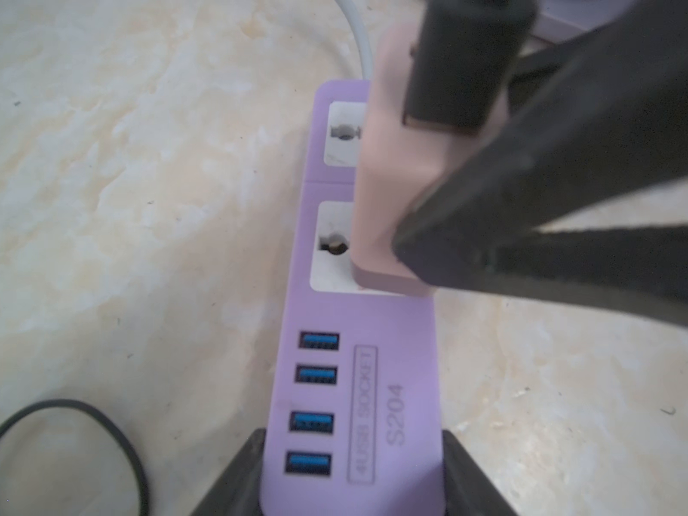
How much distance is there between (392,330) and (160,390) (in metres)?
0.089

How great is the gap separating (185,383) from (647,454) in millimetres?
166

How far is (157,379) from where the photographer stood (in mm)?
106

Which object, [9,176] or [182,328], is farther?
[9,176]

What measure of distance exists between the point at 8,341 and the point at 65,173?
78 millimetres

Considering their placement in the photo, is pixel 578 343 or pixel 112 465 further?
pixel 578 343

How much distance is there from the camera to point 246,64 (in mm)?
177

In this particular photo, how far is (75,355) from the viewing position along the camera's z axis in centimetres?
10.8

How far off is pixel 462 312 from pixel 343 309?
0.059 meters

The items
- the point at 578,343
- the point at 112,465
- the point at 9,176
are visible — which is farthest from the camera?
the point at 9,176

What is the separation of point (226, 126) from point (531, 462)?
193 mm

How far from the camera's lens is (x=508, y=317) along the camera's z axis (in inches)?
4.68

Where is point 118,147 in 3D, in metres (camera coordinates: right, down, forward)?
(-0.119, -0.054, 0.149)

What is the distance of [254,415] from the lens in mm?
102

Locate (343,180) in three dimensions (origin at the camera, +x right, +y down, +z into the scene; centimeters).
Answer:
(0.0, -2.6, 10.4)

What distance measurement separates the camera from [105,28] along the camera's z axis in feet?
0.618

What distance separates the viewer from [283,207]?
0.137 m

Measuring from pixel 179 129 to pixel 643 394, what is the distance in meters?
0.236

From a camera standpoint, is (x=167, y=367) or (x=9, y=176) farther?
(x=9, y=176)

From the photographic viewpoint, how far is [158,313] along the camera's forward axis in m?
0.116

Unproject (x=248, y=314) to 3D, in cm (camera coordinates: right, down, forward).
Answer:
(-3.9, 2.2, 11.7)

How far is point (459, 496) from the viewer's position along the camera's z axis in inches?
2.55

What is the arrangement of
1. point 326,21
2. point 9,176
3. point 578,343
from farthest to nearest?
point 326,21 > point 9,176 > point 578,343
